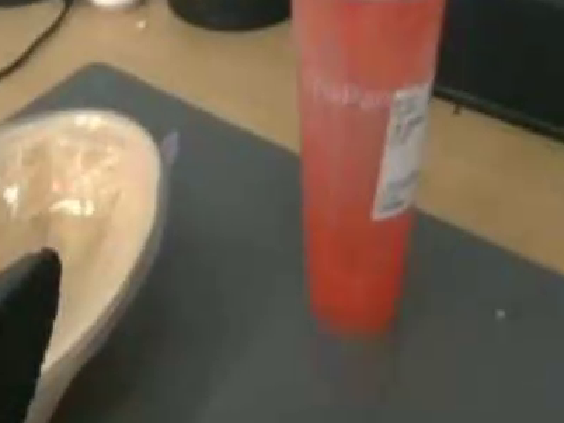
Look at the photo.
[request] The point at (34, 295) and the point at (83, 371): which of them is farther from the lens?
[reply] the point at (83, 371)
[request] Give me the direct distance from the point at (34, 295) to the point at (540, 253). (Unit: m)
[reply] 0.413 m
[request] Using depth, how far is the point at (333, 269) from the point at (77, 85), in m?
[reply] 0.335 m
